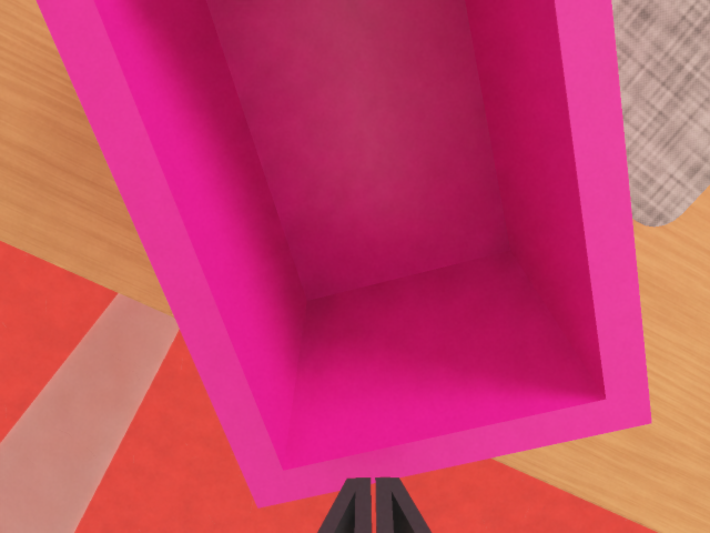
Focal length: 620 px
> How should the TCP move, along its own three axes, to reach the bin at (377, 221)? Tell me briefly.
Approximately 0.2 centimeters right, 2.2 centimeters up and 8.2 centimeters forward.
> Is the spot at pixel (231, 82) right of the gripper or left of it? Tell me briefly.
Left for the spot at pixel (231, 82).
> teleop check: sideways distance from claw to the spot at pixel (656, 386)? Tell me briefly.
For the spot at pixel (656, 386): 9.4 centimeters right.
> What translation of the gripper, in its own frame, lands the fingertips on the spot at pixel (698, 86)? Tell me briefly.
Head 8.7 centimeters right, 5.8 centimeters up and 8.8 centimeters forward.
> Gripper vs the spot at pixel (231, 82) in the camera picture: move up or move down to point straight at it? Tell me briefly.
Camera frame says up.
